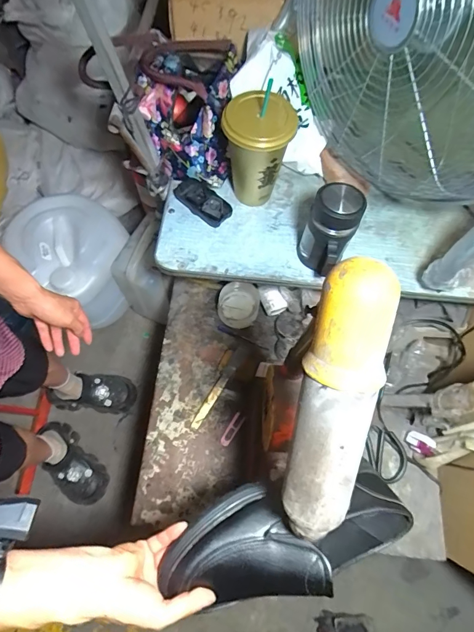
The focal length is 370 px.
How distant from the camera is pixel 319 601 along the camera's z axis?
93.5cm

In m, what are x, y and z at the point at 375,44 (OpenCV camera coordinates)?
(0.182, -0.356, 0.482)

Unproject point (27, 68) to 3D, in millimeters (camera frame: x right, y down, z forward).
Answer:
(-641, -757, 1124)

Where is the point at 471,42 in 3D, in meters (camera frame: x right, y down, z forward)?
(0.307, -0.357, 0.480)

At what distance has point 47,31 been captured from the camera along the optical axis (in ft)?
3.301

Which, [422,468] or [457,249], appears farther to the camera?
[422,468]

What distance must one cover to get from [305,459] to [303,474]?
1.7cm

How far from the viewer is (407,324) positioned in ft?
2.486

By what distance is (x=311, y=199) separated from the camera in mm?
703

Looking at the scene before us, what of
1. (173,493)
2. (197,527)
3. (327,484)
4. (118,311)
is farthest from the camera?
(118,311)

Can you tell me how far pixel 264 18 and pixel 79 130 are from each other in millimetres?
733

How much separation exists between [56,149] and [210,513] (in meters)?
1.303

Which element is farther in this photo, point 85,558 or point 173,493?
point 173,493

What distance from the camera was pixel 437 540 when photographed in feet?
2.164

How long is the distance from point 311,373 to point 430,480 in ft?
1.895

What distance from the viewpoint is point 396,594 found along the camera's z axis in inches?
35.30

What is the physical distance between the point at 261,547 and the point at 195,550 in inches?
2.71

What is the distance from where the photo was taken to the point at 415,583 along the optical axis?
94.3 cm

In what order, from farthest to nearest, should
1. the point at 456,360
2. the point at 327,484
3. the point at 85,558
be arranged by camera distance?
the point at 456,360
the point at 85,558
the point at 327,484

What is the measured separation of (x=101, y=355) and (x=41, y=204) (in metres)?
0.470

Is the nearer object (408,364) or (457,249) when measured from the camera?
(457,249)

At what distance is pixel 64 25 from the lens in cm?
97.9

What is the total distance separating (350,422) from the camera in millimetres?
284
